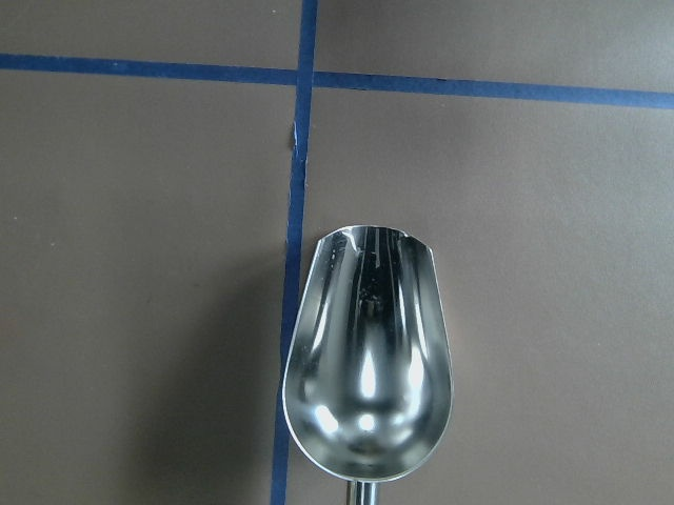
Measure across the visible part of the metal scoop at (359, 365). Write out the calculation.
Actual size ≈ 10.2 cm
Edges: (285, 365), (450, 365)
Apparent size = 450 − 285 = 165 px
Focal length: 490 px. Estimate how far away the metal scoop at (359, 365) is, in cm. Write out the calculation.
Depth = focal length × actual size / apparent size = 490 × 10.2 / 165 = 30.3 cm
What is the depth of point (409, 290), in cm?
30.3
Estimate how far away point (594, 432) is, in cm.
32.0
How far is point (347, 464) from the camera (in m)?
0.290
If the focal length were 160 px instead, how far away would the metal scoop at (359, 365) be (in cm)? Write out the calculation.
Depth = focal length × actual size / apparent size = 160 × 10.2 / 165 = 9.9 cm
